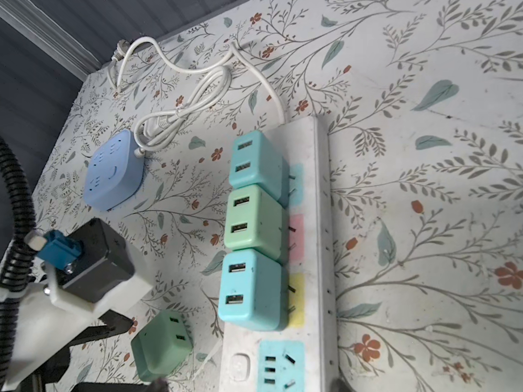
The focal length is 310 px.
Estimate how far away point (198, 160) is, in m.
0.373
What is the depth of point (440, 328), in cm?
18.4
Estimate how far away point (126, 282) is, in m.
0.182
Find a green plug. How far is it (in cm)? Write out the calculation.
Location: (163, 349)
Edges: (133, 354), (190, 334)
Apparent size = sqrt((190 - 133)^2 + (354 - 334)^2) = 60 px
Real size: about 5.3 cm
Depth = focal length * real size / apparent size = 310 * 5.3 / 60 = 27.4 cm
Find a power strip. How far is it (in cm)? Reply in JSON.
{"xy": [314, 261], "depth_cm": 21.1}
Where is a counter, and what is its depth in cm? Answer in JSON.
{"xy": [491, 165], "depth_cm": 19.9}
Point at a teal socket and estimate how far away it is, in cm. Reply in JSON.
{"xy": [280, 373], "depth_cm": 19.7}
